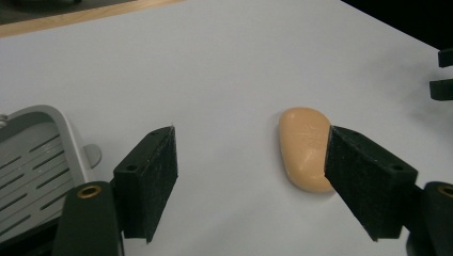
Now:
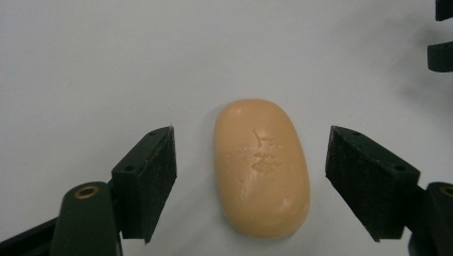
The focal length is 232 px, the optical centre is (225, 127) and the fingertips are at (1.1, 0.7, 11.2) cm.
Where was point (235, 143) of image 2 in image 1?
[292, 134]
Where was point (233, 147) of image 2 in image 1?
[291, 138]
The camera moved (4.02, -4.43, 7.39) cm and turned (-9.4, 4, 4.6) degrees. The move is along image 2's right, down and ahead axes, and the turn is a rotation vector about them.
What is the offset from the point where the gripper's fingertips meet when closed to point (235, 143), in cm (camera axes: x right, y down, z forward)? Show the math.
Match in image 1: (292, 134)
Lens distortion: small
Corrected for the turn = (292, 134) rotated by (9.4, -4, -4.6) degrees = (274, 91)
Parallax in y = 91 − 143 = -52 px
Pixels from centre = 91 − 127 = -36 px
Depth = (focal length × move down − pixels from centre × move ahead) ÷ parallax = (232 × (-4.43) − (-36) × 7.39) ÷ (-52) = (-1027.76 − (-266.04)) ÷ (-52) = -761.72 ÷ (-52) = 14.6 cm
Right of the camera = (x − centre x) × depth ÷ focal length = (235 − 225) × 14.6 ÷ 232 = 0.6 cm
Down from the camera = (y − centre y) × depth ÷ focal length = (143 − 127) × 14.6 ÷ 232 = 1.0 cm
Offset = (right, down, depth) − fingertips = (0.6, 1.0, 14.6) − (1.1, 0.7, 11.2) = (-0.5, 0.3, 3.4) cm
If I closed now, would that point be between the fingertips? no
